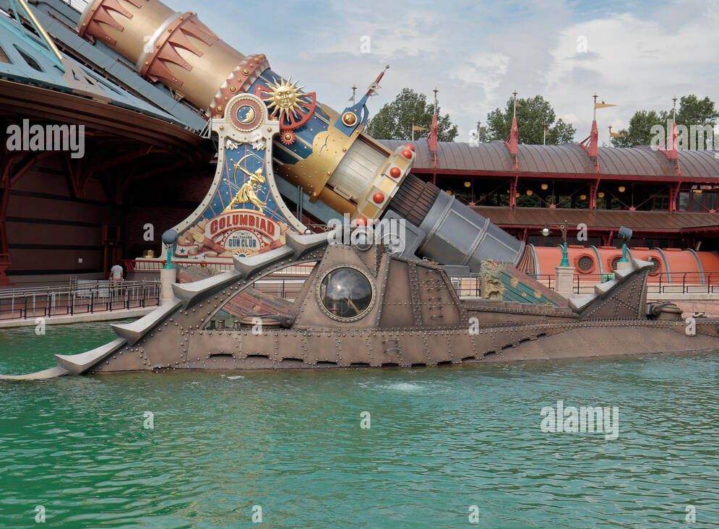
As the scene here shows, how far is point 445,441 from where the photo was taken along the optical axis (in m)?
9.93

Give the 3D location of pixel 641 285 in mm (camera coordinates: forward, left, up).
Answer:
(18510, -7969, -602)

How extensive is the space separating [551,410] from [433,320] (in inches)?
178

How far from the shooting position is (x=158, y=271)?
3090 centimetres

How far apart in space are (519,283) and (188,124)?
1958 cm

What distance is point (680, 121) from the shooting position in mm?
72186

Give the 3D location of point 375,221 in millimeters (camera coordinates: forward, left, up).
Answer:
(30782, -745, 2014)

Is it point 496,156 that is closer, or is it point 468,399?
point 468,399

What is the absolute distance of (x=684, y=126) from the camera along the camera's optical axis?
67574mm

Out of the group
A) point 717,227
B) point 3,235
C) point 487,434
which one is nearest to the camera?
point 487,434

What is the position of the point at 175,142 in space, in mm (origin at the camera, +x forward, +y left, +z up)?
(29716, 8296, 5484)

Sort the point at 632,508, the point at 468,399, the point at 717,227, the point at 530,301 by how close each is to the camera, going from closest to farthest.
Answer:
the point at 632,508
the point at 468,399
the point at 530,301
the point at 717,227

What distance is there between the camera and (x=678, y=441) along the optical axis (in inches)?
403

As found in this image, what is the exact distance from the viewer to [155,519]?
6.90 meters

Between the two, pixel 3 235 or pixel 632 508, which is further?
pixel 3 235

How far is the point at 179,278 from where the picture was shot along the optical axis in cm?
2727

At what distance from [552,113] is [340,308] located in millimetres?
66293

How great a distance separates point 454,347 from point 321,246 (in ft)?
13.2

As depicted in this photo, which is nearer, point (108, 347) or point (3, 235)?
point (108, 347)

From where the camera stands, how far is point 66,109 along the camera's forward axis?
2371 cm

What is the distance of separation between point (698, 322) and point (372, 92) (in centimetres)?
1718

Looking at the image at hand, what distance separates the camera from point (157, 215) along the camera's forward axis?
36.6 meters

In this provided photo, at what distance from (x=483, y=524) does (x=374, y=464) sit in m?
2.21
